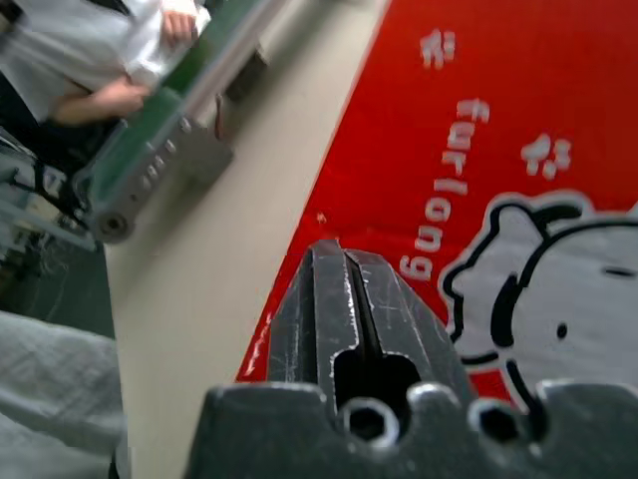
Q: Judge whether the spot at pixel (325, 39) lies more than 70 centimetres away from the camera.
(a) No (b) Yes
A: (a)
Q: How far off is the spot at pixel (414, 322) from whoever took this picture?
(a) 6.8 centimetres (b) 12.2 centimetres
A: (a)
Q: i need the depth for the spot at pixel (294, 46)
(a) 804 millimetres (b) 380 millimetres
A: (b)
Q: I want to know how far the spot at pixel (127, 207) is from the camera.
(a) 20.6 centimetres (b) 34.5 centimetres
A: (b)
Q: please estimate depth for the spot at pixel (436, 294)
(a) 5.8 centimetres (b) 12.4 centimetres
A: (b)
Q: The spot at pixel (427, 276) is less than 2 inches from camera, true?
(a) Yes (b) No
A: (b)
